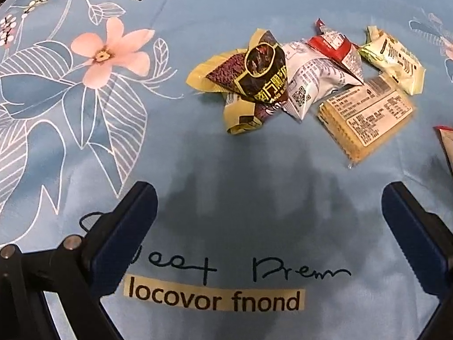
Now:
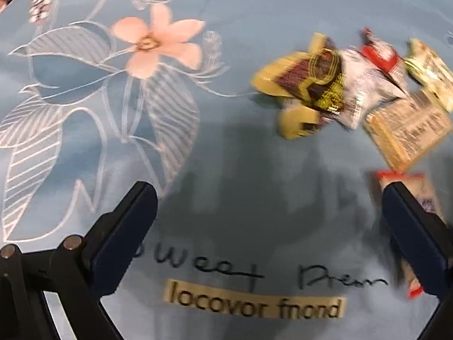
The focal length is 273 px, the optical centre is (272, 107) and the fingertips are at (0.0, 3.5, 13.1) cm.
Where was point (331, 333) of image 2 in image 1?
[292, 325]
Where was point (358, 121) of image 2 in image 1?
[306, 111]
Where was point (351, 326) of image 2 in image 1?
[313, 318]
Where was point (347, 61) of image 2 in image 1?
[291, 52]
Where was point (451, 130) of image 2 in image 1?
[413, 113]
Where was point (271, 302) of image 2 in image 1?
[225, 295]
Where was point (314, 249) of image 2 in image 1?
[269, 241]
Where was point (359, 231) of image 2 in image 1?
[316, 222]
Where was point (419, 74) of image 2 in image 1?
[376, 60]
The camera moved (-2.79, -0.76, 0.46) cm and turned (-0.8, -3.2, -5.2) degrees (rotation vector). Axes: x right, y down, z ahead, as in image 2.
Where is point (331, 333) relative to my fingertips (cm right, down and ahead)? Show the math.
In image 1: (292, 325)
Lens distortion: too large to triangulate
Estimated depth ≈ 11.8 cm
Right of the camera ≈ 3.5 cm
Down from the camera ≈ 13.5 cm
From the fingertips = (right, down, depth) − fingertips = (3.5, 13.5, 11.8) − (0.0, 3.5, 13.1) = (3.5, 10.0, -1.3) cm
If I closed now, would that point be between the fingertips? no
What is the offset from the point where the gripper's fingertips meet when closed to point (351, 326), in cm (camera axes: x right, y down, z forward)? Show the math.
In image 1: (313, 318)
Lens distortion: too large to triangulate
Estimated depth ≈ 12.3 cm
Right of the camera ≈ 4.9 cm
Down from the camera ≈ 13.6 cm
From the fingertips = (right, down, depth) − fingertips = (4.9, 13.6, 12.3) − (0.0, 3.5, 13.1) = (4.9, 10.1, -0.8) cm
If I closed now, would that point be between the fingertips? no
